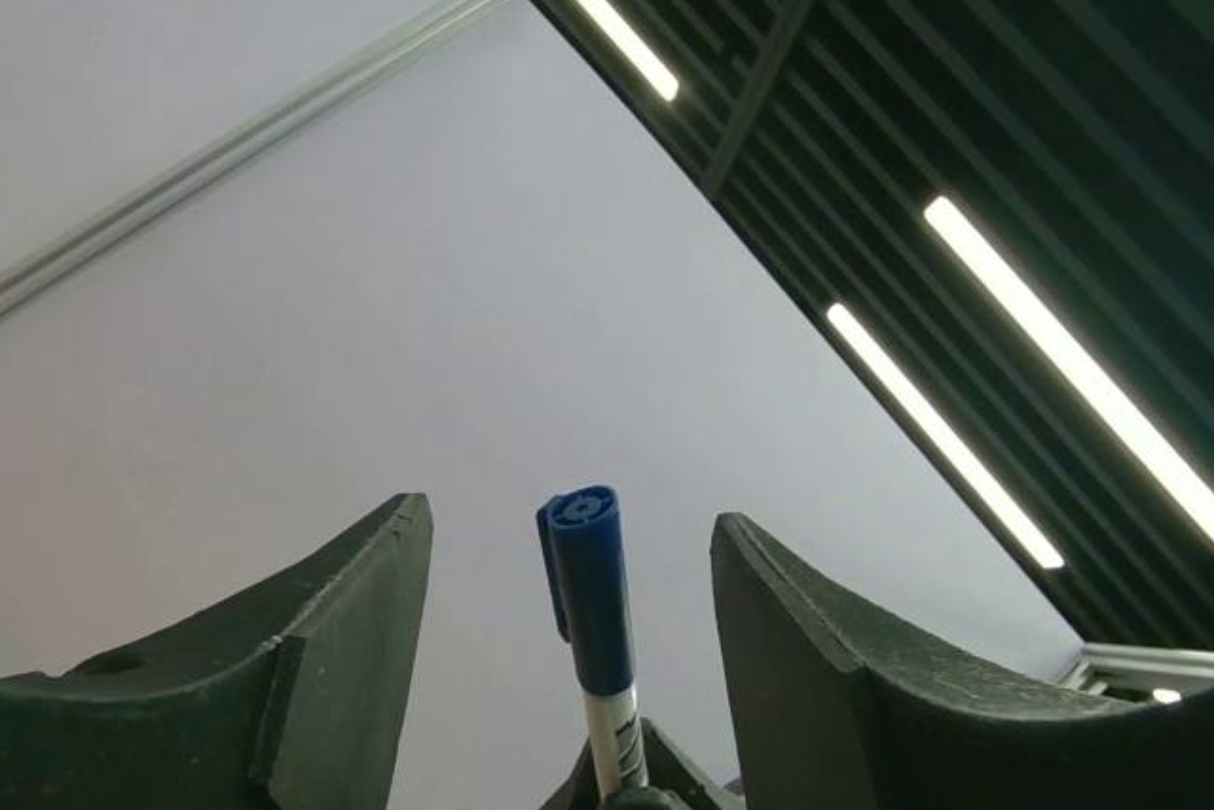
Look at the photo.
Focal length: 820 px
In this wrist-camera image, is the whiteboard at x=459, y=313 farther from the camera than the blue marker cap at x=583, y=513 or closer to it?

farther

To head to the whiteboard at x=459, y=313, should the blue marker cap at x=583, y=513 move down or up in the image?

up

